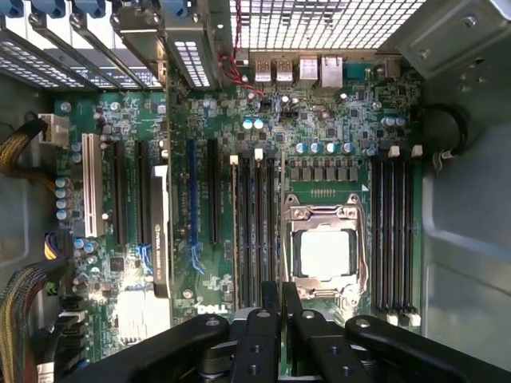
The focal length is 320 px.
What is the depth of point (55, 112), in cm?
26.7
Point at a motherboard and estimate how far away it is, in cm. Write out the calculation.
Position in the image: (197, 197)
Edges: (60, 224), (420, 189)
Span in pixels = √((420 − 60)² + (224 − 189)²) = 362 px
Real span ≈ 31.9 cm
Depth = focal length × real span / span in pixels = 320 × 31.9 / 362 = 28.2 cm
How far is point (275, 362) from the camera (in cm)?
7.8
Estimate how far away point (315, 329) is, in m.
0.098
